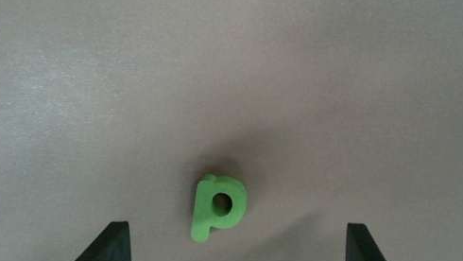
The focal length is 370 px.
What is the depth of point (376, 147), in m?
0.176
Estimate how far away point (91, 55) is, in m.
0.169
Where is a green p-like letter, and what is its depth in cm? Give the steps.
Position in the image: (221, 196)
Edge pixels: (195, 206), (244, 212)
Size in the image = sqrt((244 - 195)^2 + (212 - 206)^2) = 49 px
Actual size: about 2.3 cm
Depth = focal length * actual size / size in the image = 370 * 2.3 / 49 = 17.4 cm
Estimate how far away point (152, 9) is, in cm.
16.5
